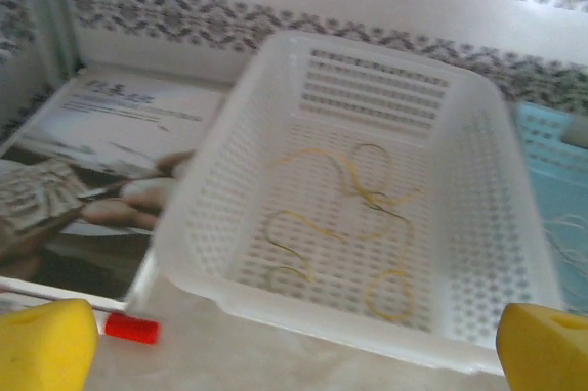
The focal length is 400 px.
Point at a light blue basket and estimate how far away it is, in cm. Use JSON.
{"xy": [581, 182], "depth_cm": 50.3}
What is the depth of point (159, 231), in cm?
25.3
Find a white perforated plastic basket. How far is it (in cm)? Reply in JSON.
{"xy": [331, 94], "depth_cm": 49.8}
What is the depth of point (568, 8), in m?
0.479
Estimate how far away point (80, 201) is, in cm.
34.2
